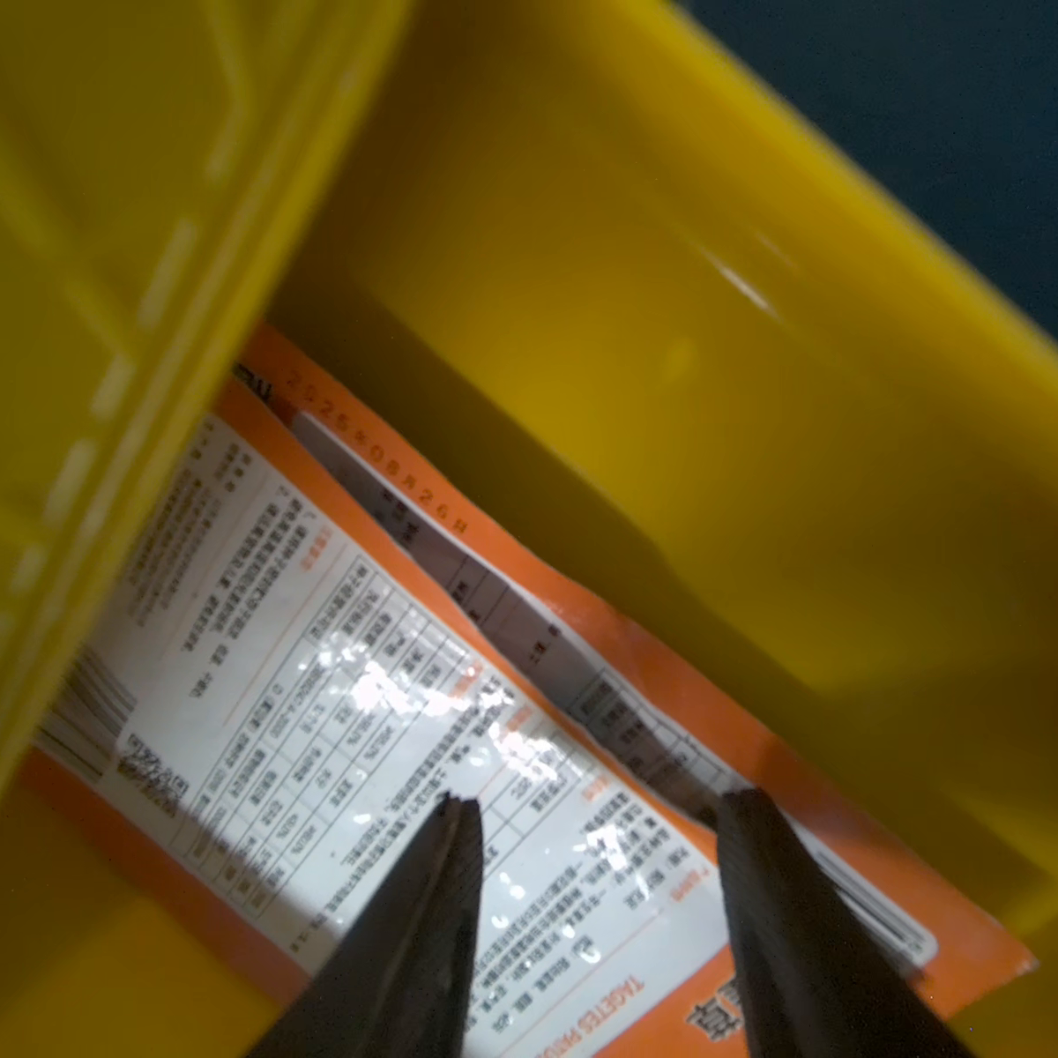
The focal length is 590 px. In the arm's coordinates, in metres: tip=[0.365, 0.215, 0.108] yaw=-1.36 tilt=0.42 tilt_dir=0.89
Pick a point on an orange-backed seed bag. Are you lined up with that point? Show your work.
Orange-backed seed bag: pixel (332, 663)
Spot straight below the gripper: (638, 787)
Error right in the picture ~ -0.058 m
Error up in the picture ~ 0.019 m
Picture right, in the arm's axes = (cos(yaw), sin(yaw)) = (cos(-1.36), sin(-1.36)) = (0.209, -0.978)
Picture up, in the arm's axes = (-sin(yaw), cos(yaw)) = (0.978, 0.209)
Move = error right * picture right + error up * picture up = -0.058 * (0.209, -0.978) + 0.019 * (0.978, 0.209) = (0.006, 0.061) m
New position = tip + move = (0.365, 0.215) + (0.006, 0.061) = (0.371, 0.276) m
Length of the move = sqrt(0.006**2 + 0.061**2) = 0.061 m
Lined up (within 0.02 m)? 0.061 >= 0.02, so no
